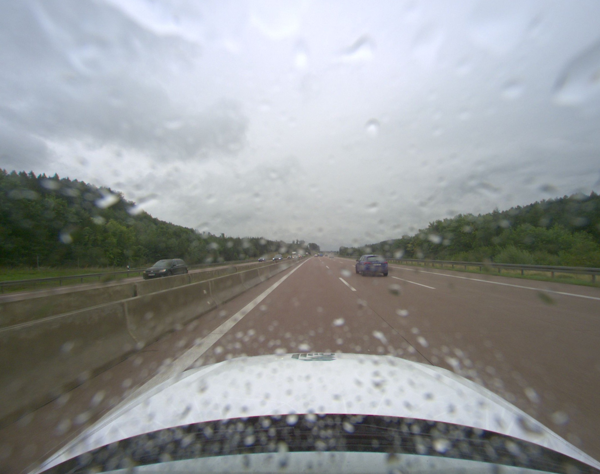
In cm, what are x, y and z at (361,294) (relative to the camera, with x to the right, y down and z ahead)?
(229, 210, 961)

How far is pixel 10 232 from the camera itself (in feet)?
97.9

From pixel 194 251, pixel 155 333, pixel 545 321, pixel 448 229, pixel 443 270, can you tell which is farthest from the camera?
pixel 194 251

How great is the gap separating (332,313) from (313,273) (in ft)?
45.4

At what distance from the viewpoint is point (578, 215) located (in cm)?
4784

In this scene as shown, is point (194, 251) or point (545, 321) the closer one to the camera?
point (545, 321)

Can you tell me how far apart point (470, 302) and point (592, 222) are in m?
62.2

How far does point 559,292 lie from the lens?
9271 mm

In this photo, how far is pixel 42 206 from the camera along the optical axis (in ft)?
126

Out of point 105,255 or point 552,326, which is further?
point 105,255

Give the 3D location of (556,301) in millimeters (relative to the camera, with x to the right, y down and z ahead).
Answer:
(7828, 1935, 7703)

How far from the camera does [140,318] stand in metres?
4.72

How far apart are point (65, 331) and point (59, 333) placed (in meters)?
0.07

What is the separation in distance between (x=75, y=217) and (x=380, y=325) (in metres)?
52.0

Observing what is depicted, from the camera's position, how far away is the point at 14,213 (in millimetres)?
33207

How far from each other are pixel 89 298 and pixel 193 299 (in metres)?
2.27

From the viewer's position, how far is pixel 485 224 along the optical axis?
62346mm

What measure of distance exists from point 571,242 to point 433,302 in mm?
41314

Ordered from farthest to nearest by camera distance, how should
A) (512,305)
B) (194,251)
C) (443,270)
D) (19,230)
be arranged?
(194,251), (19,230), (443,270), (512,305)

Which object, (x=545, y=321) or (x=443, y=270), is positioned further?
(x=443, y=270)

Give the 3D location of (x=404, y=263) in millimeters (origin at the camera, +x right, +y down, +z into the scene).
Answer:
(14241, 3585, 35309)

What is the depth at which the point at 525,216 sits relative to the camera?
58.9 meters

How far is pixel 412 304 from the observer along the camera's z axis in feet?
25.1
